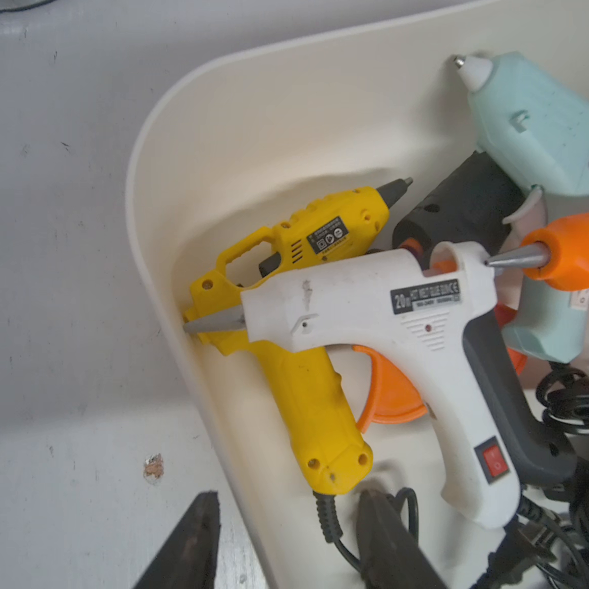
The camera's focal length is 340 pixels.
### Suppose a robot drags the pale blue gun at (577, 163) a little to the right. Relative to the image, is that toward the centre or away from the centre?
Away from the centre

### To widen the gap between the pale blue gun at (577, 163) and the yellow gun at (332, 229), which way in the picture should the pale blue gun at (577, 163) be slid, left or right?
Right

